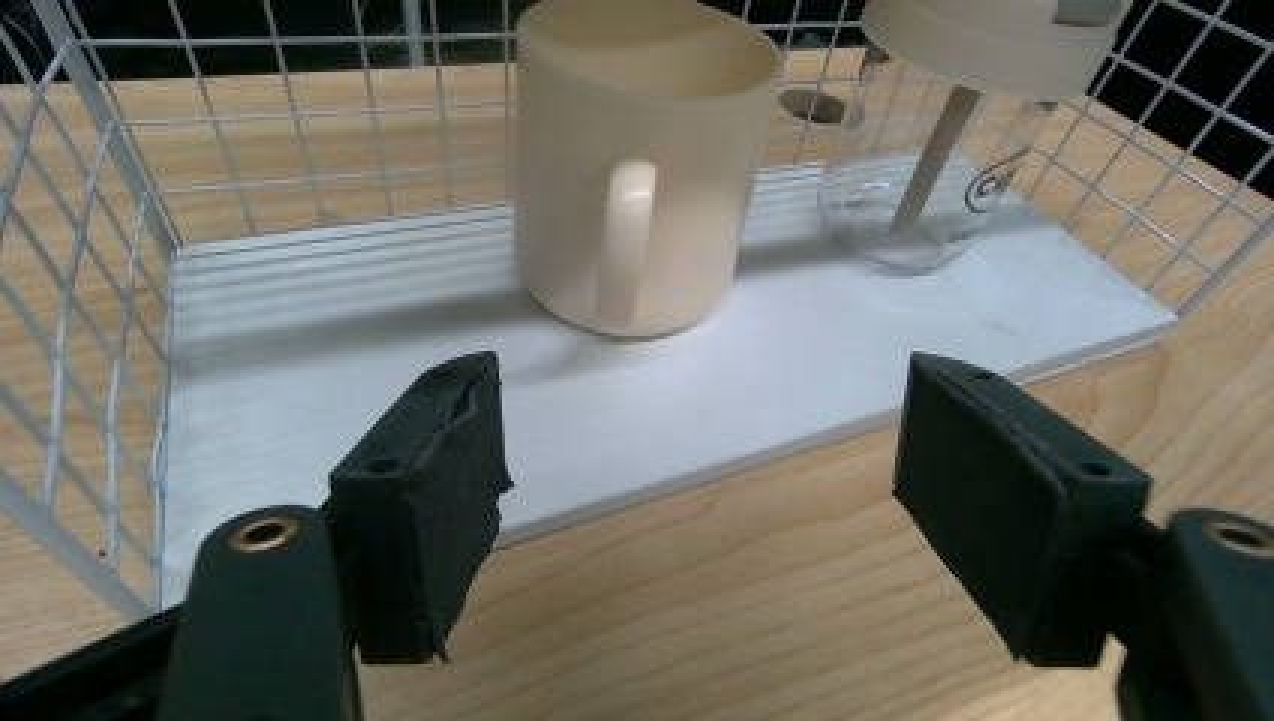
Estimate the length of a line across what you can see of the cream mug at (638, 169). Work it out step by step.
Physical size ≈ 7.5 cm
Opposite edges: (515, 169), (755, 169)
Size in pixels = 755 - 515 = 240 px
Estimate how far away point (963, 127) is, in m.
0.228
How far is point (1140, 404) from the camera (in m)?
0.273
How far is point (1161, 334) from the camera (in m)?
0.296
